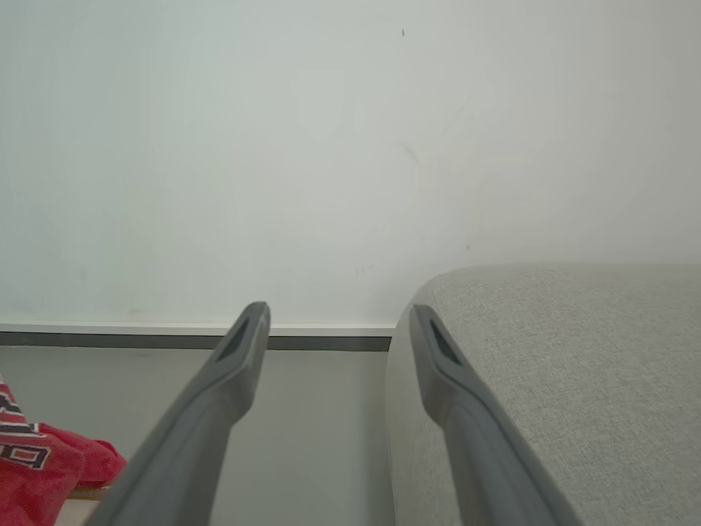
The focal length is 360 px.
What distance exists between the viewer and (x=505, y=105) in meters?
0.571

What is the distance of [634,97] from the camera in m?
0.562

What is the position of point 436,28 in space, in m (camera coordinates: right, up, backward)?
(0.121, 0.332, -0.525)

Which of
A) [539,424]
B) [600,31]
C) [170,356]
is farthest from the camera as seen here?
[170,356]

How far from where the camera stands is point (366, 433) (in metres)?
0.605

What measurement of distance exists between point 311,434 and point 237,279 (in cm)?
32.9

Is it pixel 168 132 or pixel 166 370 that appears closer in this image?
pixel 168 132

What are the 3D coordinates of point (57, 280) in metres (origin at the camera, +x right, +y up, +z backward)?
(-0.608, -0.036, -0.713)

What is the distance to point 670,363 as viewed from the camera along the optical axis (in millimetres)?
255

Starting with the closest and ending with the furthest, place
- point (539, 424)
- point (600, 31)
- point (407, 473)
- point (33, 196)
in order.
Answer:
point (539, 424) < point (407, 473) < point (600, 31) < point (33, 196)

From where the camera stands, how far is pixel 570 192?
2.080 feet

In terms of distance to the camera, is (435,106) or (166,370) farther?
(166,370)

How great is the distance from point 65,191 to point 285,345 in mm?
507

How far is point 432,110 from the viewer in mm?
575

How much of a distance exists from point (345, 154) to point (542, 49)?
1.065ft

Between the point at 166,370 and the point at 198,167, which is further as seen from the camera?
the point at 166,370

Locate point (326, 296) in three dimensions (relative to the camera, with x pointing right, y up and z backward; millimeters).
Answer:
(-50, -70, -732)

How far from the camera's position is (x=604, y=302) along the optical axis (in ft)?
1.098

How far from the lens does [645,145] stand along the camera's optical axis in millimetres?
594

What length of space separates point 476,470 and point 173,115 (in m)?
0.656

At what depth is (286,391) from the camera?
2.254 feet

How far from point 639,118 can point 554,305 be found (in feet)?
1.464

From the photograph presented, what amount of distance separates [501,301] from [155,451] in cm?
35.4
